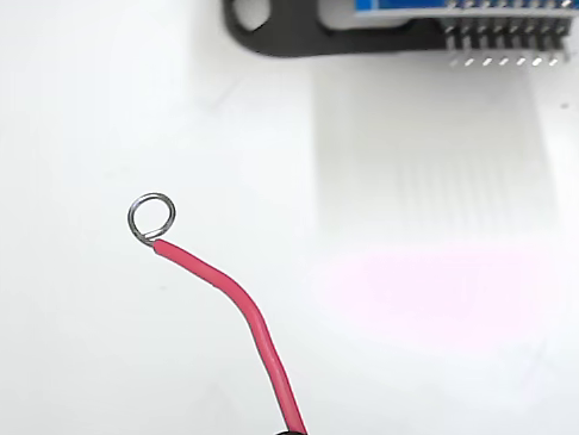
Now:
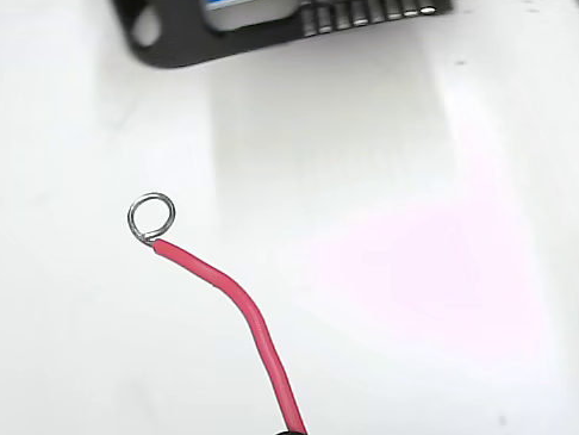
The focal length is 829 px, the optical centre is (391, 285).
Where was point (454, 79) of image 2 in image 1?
[558, 122]
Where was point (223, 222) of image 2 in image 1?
[318, 227]
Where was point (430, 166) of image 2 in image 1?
[529, 206]
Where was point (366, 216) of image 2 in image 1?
[462, 246]
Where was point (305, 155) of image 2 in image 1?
[407, 173]
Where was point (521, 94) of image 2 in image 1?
out of view
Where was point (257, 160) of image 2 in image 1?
[358, 170]
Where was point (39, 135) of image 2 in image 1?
[125, 100]
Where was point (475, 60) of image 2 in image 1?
out of view
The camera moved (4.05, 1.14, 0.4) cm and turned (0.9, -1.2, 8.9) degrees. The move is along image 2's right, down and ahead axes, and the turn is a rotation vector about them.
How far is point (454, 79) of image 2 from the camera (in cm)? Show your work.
Match in image 1: (558, 122)
Lens distortion: too large to triangulate
Depth ≈ 33.2 cm
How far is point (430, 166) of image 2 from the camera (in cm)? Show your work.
Match in image 1: (529, 206)
Lens distortion: small
With the camera's turn undone = (529, 206) rotated by (-0.9, 1.2, -8.9) degrees = (534, 197)
Disparity in x = 534 − 430 = 104 px
Pixels from centre = 534 − 391 = 143 px
Depth = (focal length × move right − pixels from centre × move ahead) ÷ disparity = (829 × 4.05 − 143 × 0.4) ÷ 104 = (3357.45 − 57.2) ÷ 104 = 3300.25 ÷ 104 = 31.7 cm
